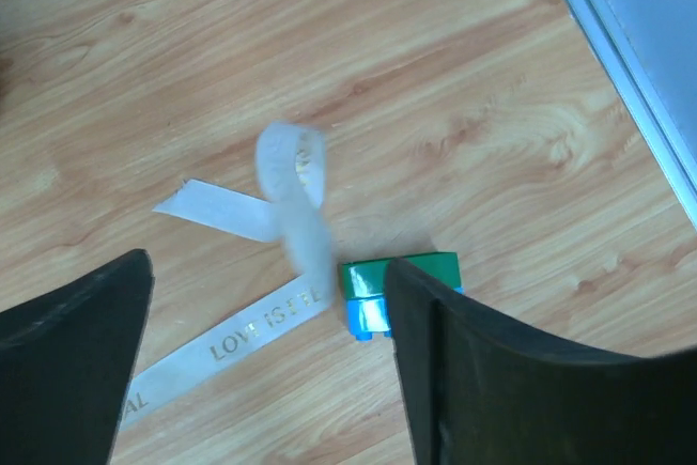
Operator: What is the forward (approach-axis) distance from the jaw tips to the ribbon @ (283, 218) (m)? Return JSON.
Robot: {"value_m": 0.095}
